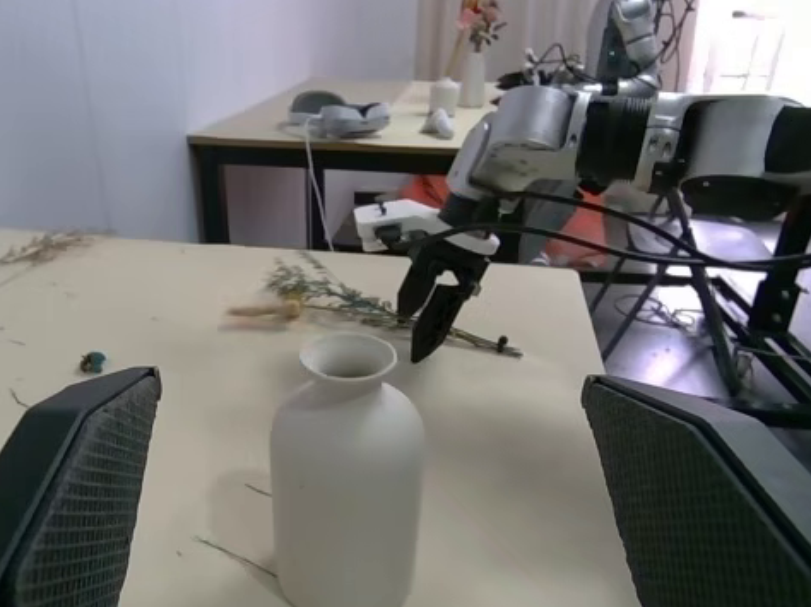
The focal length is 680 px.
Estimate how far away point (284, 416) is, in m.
0.307
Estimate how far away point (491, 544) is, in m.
0.371
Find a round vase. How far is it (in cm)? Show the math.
Pixel: (348, 430)
Edges: (272, 479), (420, 479)
Apparent size = 420 - 272 = 148 px
True size ≈ 6.7 cm
Depth = focal length * true size / apparent size = 680 * 6.7 / 148 = 30.8 cm
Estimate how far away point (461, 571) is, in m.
0.354
